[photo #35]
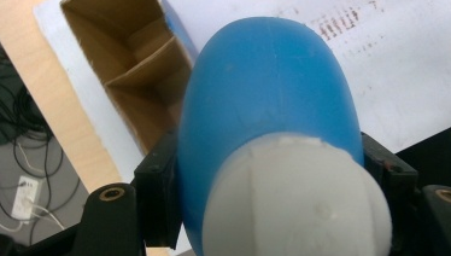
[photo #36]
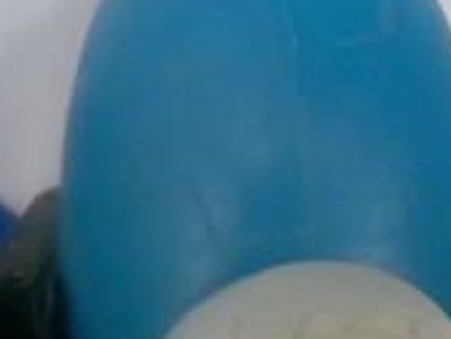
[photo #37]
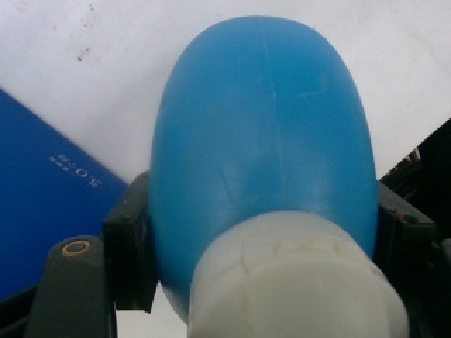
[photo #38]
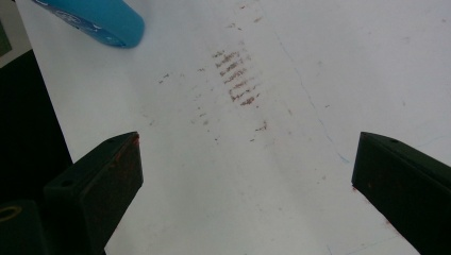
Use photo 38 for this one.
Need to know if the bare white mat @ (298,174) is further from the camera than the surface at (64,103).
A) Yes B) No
B

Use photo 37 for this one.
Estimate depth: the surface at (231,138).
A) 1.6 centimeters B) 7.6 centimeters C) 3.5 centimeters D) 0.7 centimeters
B

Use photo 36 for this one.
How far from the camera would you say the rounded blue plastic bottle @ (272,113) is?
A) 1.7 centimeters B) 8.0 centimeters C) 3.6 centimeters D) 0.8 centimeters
B

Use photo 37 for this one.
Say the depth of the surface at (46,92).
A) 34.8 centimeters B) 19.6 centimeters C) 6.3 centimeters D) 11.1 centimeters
B

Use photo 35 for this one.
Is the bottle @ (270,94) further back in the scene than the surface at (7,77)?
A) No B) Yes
A

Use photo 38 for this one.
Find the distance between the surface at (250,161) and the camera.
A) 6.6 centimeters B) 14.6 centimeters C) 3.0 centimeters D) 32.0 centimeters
D

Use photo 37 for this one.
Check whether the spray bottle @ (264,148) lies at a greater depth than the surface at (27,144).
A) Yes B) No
B

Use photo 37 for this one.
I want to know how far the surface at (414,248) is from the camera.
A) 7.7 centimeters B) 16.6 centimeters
A

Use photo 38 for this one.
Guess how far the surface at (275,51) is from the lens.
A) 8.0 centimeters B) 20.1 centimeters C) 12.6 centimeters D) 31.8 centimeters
D

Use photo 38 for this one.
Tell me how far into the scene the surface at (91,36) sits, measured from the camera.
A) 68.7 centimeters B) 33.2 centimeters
B

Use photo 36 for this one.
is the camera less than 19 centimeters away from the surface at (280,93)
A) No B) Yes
B

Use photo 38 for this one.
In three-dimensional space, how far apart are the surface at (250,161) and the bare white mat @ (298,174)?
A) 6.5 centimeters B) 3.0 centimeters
A

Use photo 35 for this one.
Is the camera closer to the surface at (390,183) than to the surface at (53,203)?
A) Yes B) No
A

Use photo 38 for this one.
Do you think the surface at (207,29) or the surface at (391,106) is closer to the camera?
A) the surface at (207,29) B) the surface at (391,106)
B

